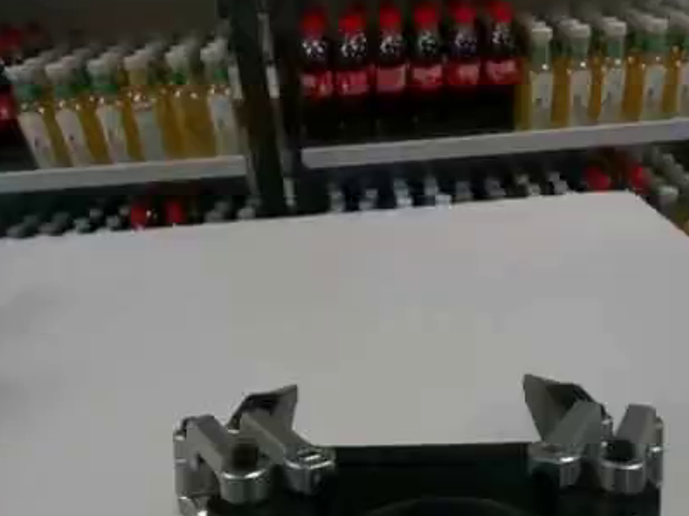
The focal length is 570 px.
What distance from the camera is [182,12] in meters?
1.345

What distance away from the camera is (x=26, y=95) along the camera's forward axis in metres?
1.158

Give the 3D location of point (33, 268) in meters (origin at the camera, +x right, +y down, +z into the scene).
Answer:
(-0.321, 0.011, 0.624)

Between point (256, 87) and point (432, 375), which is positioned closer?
point (432, 375)

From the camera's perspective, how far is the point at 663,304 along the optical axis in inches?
17.47

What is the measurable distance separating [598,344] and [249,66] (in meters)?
0.799

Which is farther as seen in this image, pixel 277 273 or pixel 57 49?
pixel 57 49

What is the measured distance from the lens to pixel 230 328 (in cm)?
48.1

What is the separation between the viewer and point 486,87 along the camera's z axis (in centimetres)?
111.1

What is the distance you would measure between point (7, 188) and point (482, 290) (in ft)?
3.539

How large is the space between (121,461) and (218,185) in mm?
1077

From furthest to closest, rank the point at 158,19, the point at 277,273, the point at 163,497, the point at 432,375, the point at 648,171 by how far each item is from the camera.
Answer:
the point at 158,19 → the point at 648,171 → the point at 277,273 → the point at 432,375 → the point at 163,497

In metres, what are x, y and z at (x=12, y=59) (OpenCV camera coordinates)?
(-0.646, -0.388, 1.192)

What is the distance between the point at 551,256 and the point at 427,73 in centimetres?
66.6

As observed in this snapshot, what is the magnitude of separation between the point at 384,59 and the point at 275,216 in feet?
1.197

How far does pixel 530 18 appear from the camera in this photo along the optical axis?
1.152m

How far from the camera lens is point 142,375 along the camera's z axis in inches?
17.19

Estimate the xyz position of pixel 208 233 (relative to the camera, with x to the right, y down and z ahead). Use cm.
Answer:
(-15.1, -2.7, 66.1)

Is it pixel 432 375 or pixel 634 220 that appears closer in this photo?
pixel 432 375

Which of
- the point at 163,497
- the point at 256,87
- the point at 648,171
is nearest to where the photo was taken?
the point at 163,497

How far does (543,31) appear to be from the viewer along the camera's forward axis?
106.4cm

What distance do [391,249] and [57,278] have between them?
1.096 ft

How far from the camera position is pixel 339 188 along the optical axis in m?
1.337
